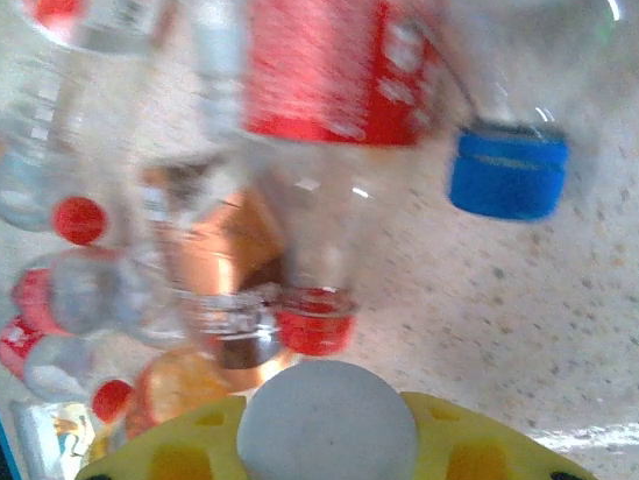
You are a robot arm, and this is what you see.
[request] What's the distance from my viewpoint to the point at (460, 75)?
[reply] Estimated at 0.160m.
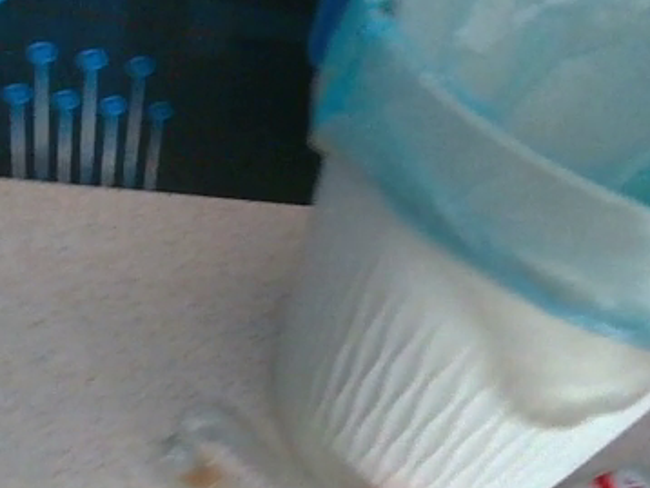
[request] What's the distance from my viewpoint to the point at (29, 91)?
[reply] Estimated at 0.551m.
